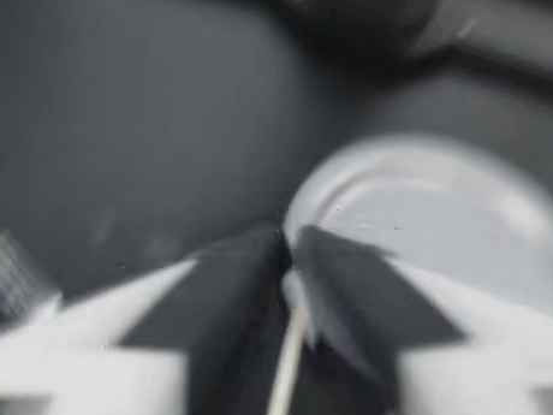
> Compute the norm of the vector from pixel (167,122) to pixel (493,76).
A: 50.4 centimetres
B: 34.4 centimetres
B
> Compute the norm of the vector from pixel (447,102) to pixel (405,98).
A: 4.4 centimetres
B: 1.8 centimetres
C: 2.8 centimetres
A
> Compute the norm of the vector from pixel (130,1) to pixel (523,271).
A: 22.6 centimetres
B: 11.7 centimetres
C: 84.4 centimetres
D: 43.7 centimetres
D
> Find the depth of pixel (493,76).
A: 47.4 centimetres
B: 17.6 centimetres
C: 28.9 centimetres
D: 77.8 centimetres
D
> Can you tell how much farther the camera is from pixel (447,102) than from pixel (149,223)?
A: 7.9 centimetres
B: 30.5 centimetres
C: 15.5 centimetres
C
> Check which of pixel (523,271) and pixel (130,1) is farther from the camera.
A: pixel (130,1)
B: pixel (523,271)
A
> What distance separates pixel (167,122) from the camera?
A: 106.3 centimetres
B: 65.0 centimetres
B
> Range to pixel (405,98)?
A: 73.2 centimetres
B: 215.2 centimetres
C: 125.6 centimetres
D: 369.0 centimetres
A
